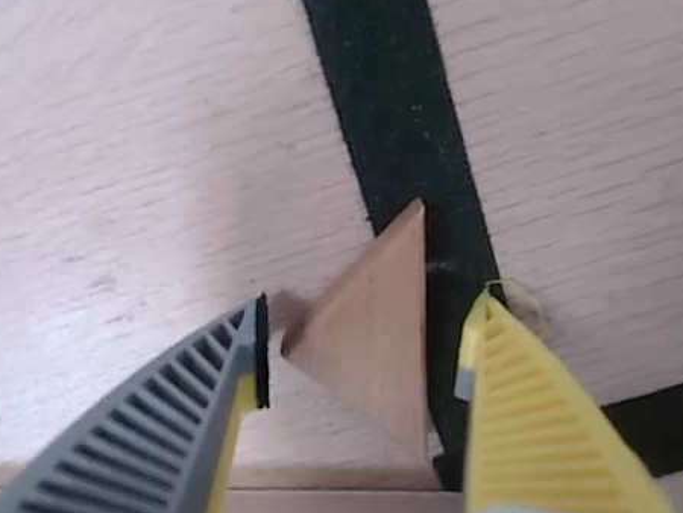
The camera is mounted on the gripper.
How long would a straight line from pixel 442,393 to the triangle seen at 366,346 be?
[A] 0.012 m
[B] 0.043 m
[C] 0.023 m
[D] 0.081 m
[C]

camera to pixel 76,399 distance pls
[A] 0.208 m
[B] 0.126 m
[B]

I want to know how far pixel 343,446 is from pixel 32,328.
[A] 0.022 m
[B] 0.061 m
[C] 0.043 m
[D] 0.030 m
[B]

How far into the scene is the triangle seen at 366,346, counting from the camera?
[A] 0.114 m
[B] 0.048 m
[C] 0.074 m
[A]

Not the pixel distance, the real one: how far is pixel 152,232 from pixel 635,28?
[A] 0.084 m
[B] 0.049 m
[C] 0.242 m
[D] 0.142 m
[A]

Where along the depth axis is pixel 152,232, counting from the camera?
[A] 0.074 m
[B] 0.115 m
[B]

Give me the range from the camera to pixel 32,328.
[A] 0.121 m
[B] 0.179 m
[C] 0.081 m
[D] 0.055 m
[A]

